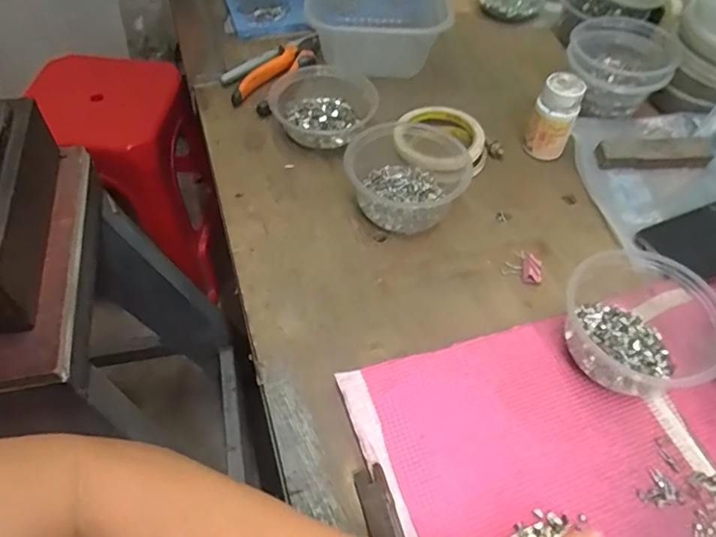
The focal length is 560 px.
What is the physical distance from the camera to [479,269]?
20.14 inches

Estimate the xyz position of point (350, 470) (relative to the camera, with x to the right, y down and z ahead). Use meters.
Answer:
(-0.006, 0.144, 0.396)

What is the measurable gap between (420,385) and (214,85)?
0.441 m

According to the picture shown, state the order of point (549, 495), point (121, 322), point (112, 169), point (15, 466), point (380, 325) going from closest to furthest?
point (15, 466)
point (549, 495)
point (380, 325)
point (112, 169)
point (121, 322)

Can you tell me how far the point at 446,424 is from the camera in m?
0.414

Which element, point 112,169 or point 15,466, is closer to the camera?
point 15,466

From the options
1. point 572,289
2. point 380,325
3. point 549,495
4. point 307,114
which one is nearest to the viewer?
point 549,495

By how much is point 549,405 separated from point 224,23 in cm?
63.1

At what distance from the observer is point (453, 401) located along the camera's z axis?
424mm

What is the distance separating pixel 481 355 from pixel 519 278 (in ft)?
0.317

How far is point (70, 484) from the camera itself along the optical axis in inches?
12.60

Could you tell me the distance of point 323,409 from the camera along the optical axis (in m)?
0.424

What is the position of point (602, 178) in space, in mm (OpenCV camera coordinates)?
(261, -97, 594)

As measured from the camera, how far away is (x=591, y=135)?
0.632m

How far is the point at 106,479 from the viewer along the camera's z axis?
12.83 inches

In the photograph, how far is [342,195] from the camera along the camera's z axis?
1.859 ft

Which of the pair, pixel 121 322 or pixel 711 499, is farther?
pixel 121 322

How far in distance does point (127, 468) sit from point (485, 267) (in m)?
0.335

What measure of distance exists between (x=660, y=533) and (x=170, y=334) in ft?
2.643

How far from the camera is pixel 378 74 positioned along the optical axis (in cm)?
67.9

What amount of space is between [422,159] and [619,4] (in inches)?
13.55

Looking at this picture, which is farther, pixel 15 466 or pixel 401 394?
pixel 401 394

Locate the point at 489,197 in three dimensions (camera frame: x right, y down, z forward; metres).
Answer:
(0.136, -0.073, 0.574)
